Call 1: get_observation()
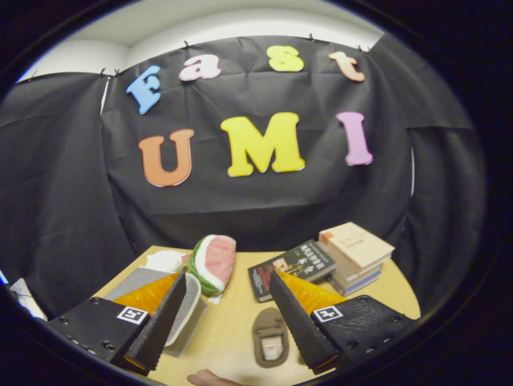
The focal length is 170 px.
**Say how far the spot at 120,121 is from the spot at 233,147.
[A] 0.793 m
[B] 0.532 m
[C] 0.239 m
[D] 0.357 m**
A

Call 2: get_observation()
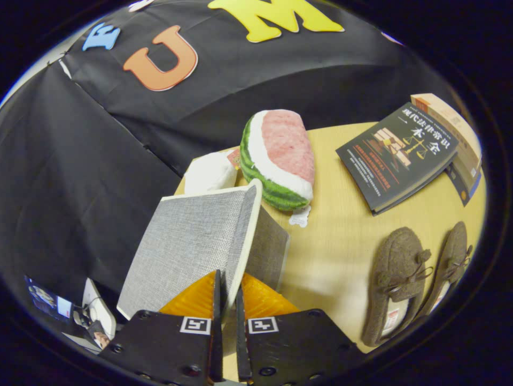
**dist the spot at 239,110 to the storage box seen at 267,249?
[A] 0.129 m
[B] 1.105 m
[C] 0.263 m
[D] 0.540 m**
D

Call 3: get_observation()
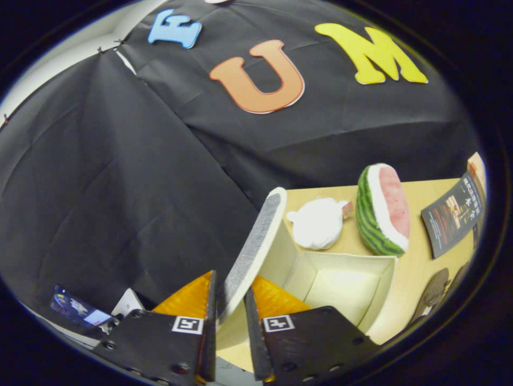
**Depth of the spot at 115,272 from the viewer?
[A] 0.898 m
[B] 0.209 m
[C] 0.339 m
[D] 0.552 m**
D

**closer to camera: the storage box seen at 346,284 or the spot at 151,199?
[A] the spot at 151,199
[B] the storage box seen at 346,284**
B

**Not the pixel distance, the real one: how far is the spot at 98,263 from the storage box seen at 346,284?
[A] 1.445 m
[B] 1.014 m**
B

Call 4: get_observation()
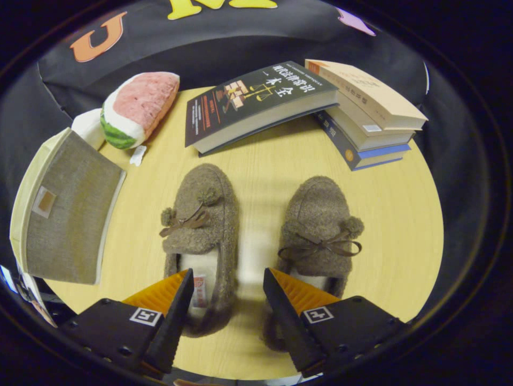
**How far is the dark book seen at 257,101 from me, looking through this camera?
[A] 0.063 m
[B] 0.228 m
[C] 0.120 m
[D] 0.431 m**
B

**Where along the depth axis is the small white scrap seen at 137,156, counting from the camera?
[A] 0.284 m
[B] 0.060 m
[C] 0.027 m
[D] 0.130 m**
A

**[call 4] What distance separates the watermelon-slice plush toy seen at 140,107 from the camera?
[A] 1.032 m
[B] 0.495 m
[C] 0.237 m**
C

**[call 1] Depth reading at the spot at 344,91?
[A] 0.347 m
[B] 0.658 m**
B

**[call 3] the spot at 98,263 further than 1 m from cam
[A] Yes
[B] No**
B

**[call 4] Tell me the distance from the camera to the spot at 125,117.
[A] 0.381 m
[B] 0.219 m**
B

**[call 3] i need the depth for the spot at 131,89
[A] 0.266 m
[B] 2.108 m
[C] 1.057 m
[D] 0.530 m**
D

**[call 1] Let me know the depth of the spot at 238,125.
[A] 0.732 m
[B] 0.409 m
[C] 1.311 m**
A

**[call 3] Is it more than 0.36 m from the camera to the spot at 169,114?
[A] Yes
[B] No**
A

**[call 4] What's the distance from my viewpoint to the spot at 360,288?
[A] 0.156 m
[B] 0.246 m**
A

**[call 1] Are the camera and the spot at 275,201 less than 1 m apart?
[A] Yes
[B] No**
A

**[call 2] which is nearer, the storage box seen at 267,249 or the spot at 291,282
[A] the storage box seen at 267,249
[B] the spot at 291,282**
A

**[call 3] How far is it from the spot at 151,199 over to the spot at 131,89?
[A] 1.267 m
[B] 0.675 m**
B

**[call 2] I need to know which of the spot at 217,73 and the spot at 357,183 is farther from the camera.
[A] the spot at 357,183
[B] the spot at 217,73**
B

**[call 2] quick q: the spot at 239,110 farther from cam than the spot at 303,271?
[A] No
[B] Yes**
B

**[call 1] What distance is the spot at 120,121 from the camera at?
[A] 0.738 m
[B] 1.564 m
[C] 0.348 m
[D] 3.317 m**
A

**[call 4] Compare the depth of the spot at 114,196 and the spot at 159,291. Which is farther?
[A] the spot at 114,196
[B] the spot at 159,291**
A

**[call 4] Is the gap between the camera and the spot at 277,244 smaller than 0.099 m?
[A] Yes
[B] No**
B

